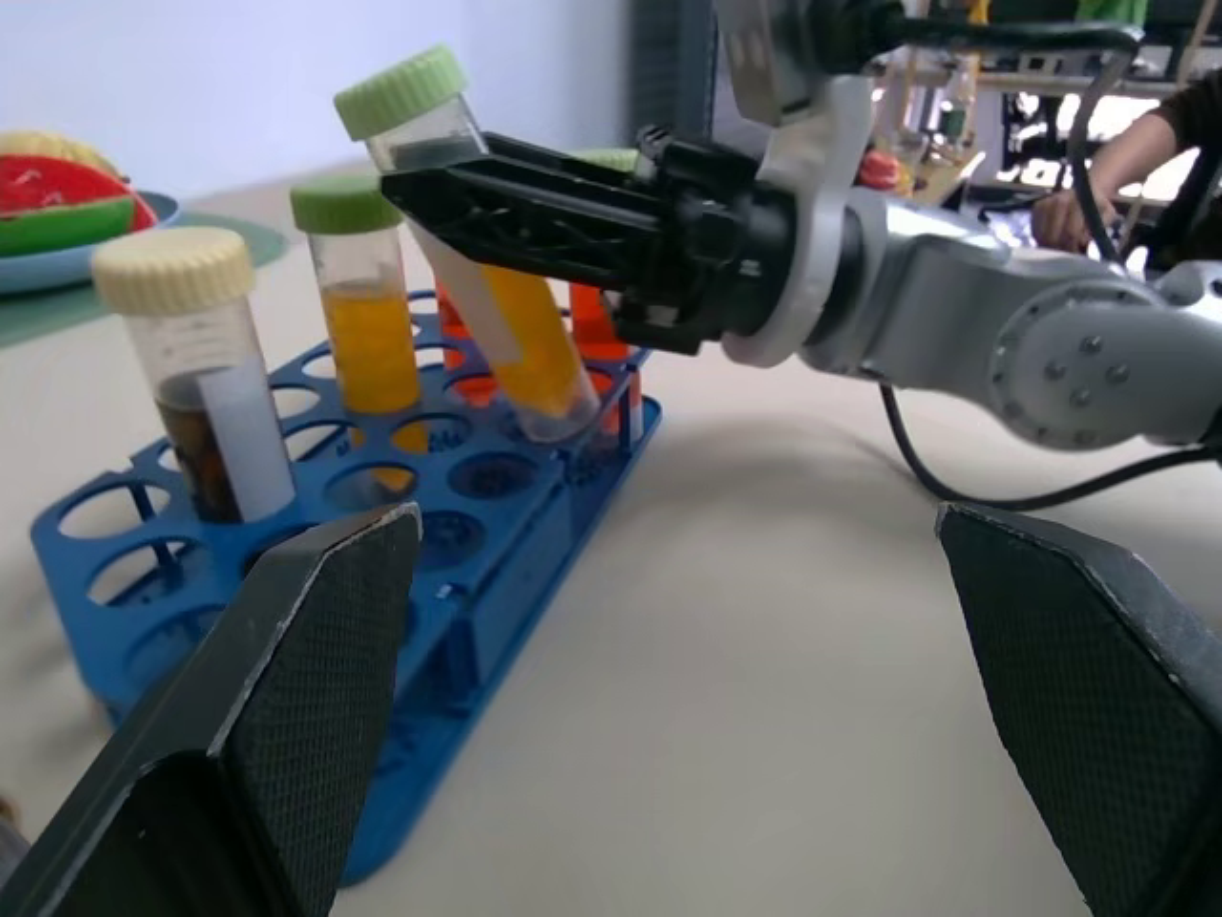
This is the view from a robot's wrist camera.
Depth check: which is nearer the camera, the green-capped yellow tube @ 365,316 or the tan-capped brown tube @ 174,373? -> The tan-capped brown tube
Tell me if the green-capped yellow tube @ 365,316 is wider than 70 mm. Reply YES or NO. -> NO
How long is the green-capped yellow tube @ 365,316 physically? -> 79 mm
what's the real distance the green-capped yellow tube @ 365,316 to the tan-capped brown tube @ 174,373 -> 74 mm
